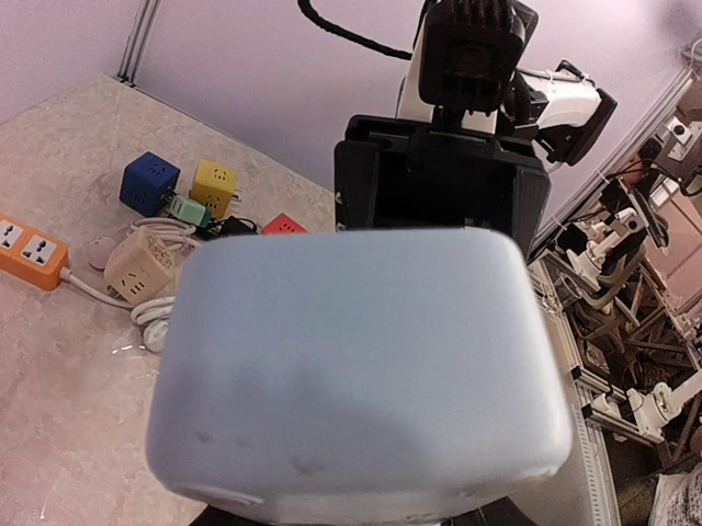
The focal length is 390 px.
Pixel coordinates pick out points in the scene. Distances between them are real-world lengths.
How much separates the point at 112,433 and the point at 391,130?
34.3 centimetres

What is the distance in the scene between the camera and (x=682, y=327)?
240.2 centimetres

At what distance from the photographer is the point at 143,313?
0.358 metres

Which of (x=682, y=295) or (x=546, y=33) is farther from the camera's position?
(x=682, y=295)

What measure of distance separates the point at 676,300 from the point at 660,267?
0.436 meters

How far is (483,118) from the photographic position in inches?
6.98

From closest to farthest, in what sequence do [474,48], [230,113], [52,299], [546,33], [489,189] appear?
[474,48] → [489,189] → [52,299] → [546,33] → [230,113]

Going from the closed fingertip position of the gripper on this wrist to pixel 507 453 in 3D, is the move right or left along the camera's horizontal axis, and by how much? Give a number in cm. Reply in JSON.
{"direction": "right", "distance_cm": 1.7}

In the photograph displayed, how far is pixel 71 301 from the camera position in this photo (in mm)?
342

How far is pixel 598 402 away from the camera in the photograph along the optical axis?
76.4 centimetres

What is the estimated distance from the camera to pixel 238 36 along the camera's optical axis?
2.161ft

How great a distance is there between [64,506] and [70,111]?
61.0cm

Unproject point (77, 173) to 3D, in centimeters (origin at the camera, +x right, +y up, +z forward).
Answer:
(-39.4, 13.0, 45.0)

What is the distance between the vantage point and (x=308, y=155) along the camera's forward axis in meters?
0.794

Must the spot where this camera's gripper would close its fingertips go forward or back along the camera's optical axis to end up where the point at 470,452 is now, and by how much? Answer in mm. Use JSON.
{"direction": "back", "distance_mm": 55}

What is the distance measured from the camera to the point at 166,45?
67.8cm

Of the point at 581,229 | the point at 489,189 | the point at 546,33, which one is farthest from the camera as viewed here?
the point at 581,229

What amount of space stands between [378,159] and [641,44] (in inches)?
31.23

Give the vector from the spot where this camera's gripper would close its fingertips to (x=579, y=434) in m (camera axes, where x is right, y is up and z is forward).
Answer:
(0.485, -0.313, 0.580)

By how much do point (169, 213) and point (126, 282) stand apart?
16.7 centimetres

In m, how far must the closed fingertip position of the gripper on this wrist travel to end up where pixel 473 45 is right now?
0.134

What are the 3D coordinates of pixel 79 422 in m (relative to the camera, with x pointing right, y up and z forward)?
(-0.249, -0.145, 0.274)

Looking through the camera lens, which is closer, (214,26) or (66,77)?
(66,77)

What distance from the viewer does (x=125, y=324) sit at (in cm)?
36.5

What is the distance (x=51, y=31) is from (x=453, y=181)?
0.663 meters

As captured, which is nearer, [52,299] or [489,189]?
[489,189]

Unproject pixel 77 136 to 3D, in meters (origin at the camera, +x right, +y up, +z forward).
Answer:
(-0.442, 0.206, 0.493)
